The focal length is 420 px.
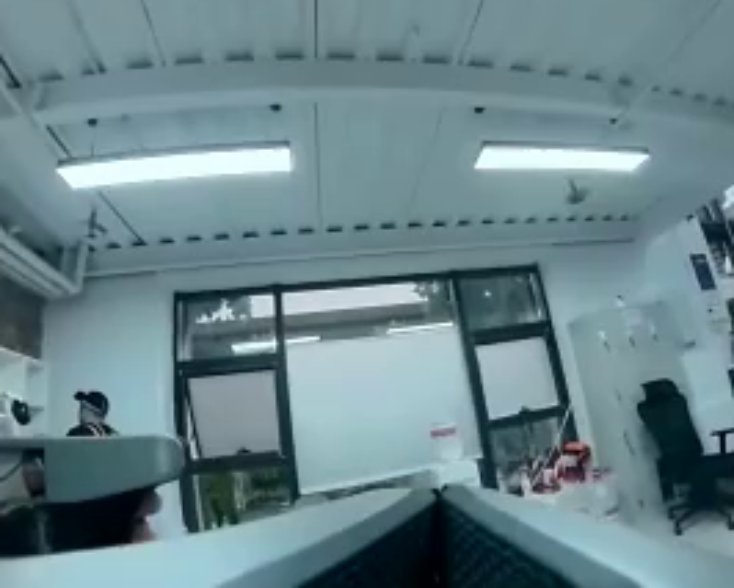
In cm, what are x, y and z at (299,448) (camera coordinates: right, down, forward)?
(-57.6, 126.7, 334.7)

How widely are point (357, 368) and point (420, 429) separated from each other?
75.4cm

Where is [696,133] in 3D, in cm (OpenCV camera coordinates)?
(242.3, -120.9, 236.8)

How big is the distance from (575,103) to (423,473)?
116.83 inches

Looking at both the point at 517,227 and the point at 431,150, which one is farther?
the point at 517,227

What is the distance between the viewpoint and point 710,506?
2207mm

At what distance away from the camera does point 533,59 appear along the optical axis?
5.953 feet

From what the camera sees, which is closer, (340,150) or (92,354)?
(340,150)

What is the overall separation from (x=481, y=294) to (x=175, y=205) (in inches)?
106.35

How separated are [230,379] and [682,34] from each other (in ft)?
13.065

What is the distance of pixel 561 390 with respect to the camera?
11.594ft

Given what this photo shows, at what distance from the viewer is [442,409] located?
3501 millimetres

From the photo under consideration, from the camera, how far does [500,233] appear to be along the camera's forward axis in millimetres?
3648

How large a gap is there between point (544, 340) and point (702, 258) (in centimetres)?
233.2

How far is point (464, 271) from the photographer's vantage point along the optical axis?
3848mm

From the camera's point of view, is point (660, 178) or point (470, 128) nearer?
point (470, 128)

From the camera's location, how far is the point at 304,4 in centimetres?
149.9

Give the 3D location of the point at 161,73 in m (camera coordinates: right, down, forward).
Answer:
(-0.962, -0.983, 1.702)

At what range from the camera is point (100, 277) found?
338.8 centimetres

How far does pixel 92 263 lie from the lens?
10.827 feet

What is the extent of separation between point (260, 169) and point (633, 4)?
6.476ft
